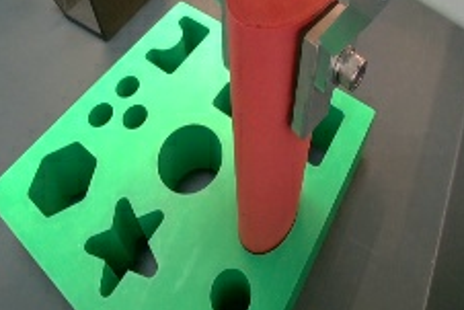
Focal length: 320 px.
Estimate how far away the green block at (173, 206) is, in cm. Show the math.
Real span ≈ 23.5 cm
Endpoints: (43, 134), (303, 279)
Span in the image = √((303 - 43)² + (279 - 134)²) = 298 px
Depth = focal length × real span / span in the image = 320 × 23.5 / 298 = 25.2 cm
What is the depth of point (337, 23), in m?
0.112
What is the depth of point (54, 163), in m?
0.273
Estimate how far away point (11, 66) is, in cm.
39.1
